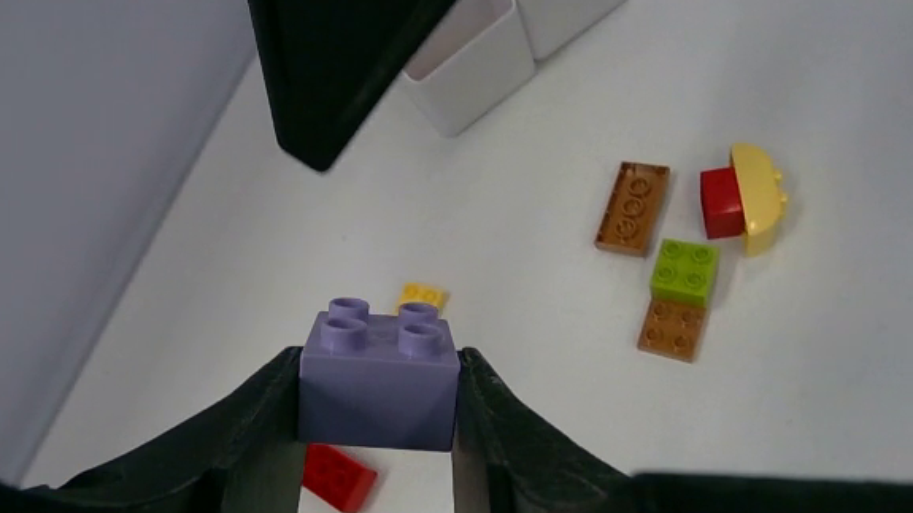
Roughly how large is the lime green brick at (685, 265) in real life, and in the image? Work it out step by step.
Real size ≈ 3.5 cm
Endpoints: (679, 301), (689, 243)
Size in pixels = √((689 − 679)² + (301 − 243)²) = 59 px
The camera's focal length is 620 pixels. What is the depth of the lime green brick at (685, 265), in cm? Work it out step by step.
Depth = focal length × real size / size in pixels = 620 × 3.5 / 59 = 36.8 cm
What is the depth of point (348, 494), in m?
0.40
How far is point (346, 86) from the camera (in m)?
0.12
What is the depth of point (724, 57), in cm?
43.1
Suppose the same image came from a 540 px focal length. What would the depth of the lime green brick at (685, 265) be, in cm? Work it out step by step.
Depth = focal length × real size / size in pixels = 540 × 3.5 / 59 = 32.0 cm
